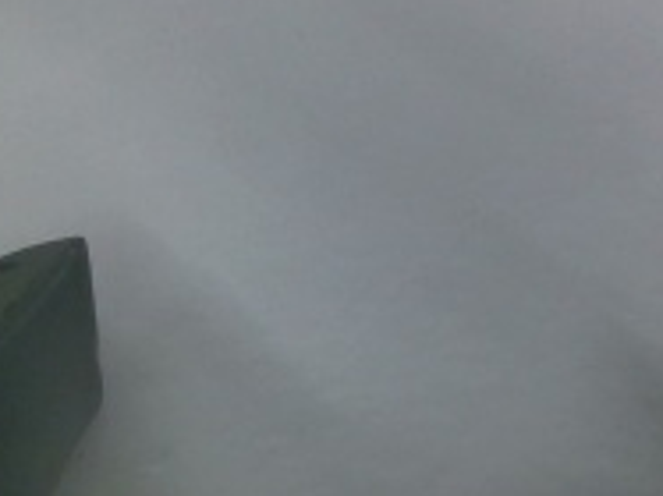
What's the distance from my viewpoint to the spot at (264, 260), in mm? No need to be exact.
117mm
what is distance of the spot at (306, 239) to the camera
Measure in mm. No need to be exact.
119mm
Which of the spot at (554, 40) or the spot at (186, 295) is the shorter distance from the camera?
The spot at (186, 295)
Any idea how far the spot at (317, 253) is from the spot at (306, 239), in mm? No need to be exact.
3mm
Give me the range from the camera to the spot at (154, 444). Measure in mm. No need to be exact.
106mm
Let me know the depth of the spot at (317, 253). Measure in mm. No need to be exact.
118mm
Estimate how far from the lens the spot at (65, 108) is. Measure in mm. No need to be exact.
124mm
